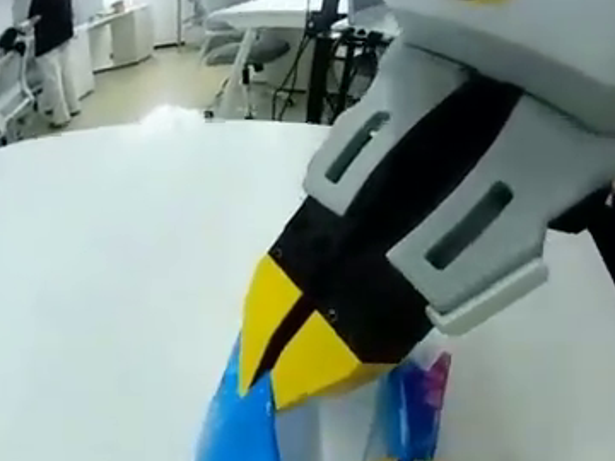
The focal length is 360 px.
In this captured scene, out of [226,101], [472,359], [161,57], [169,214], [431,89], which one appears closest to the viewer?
[431,89]

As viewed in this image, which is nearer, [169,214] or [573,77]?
[573,77]

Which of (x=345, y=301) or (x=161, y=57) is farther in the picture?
(x=161, y=57)

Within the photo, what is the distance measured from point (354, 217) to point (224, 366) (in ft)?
0.501

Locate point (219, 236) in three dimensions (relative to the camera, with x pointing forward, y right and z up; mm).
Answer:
(296, -74, -3)

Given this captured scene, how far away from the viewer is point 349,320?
9.1 centimetres

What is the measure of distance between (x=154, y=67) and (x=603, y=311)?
13.576 ft

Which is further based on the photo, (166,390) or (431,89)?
(166,390)

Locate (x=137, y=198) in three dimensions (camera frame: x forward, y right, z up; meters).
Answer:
(0.343, -0.177, 0.038)

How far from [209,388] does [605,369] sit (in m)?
0.284

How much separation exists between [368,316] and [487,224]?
0.037m

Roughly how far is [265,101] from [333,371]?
8.017 feet

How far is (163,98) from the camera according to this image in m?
2.624

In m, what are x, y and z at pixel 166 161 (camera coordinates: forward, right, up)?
(0.394, -0.167, 0.084)

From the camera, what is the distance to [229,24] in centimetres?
162.8

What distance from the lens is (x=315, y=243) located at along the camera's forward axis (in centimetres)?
10.4

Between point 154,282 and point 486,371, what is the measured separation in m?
0.248

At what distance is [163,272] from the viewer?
0.879ft

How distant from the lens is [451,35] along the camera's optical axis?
2.80 inches

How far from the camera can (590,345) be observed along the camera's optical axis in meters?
0.204

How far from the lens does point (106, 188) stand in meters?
0.363

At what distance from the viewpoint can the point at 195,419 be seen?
182mm

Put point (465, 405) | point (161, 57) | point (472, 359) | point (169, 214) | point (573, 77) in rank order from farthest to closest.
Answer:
point (161, 57)
point (169, 214)
point (472, 359)
point (465, 405)
point (573, 77)
